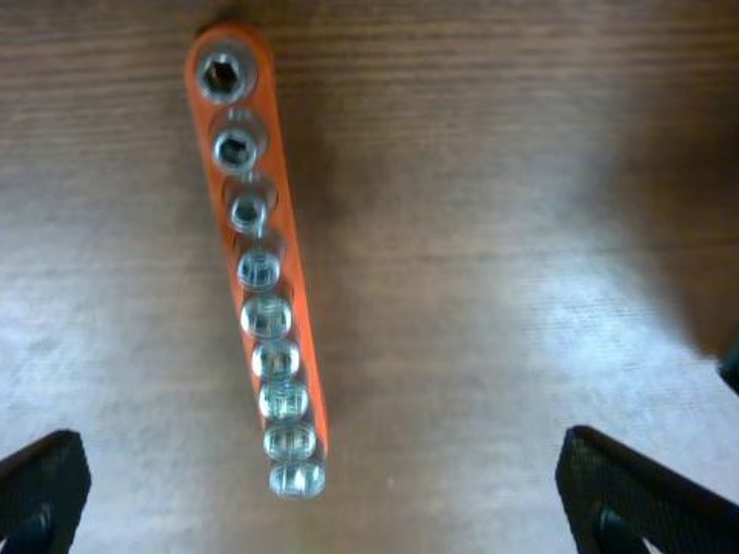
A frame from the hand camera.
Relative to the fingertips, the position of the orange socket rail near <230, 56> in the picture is higher.
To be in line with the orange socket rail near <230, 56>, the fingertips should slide 1.6 cm to the left.
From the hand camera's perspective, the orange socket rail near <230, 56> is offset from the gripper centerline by 6.9 cm up.
